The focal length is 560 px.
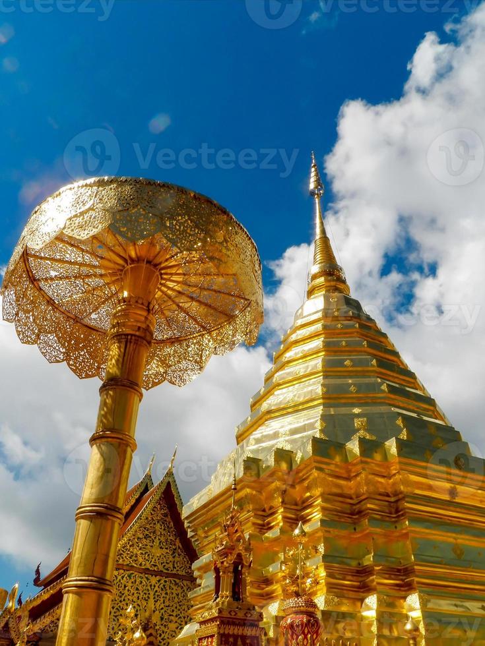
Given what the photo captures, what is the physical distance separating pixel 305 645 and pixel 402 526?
115 inches

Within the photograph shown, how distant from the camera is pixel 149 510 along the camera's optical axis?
9.31 meters

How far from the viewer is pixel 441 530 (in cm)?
686

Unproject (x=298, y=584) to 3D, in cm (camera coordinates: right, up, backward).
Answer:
(48, -223, -477)

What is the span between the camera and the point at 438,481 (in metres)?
7.25

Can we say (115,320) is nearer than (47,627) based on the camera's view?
Yes

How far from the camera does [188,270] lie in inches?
211

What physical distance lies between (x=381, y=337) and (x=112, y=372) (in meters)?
7.65

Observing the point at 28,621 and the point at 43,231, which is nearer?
the point at 43,231

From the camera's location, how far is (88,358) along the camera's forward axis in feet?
20.0

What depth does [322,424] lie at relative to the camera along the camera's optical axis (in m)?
8.12

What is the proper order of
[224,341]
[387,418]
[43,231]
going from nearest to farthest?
[43,231] < [224,341] < [387,418]

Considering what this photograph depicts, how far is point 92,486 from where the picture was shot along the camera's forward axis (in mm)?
3553

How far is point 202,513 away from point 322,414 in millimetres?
2398

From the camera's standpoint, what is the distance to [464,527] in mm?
7109

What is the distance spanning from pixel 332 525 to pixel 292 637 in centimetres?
262

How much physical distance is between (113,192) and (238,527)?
3003 mm

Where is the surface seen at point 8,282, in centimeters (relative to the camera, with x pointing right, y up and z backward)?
(-210, 36, -502)

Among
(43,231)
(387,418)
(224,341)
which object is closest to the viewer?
(43,231)

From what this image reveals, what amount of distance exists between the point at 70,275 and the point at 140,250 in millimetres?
1305

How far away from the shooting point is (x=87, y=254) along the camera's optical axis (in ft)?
17.7

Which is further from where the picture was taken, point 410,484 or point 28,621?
point 28,621

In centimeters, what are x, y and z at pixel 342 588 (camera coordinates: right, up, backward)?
(113, -302, -636)
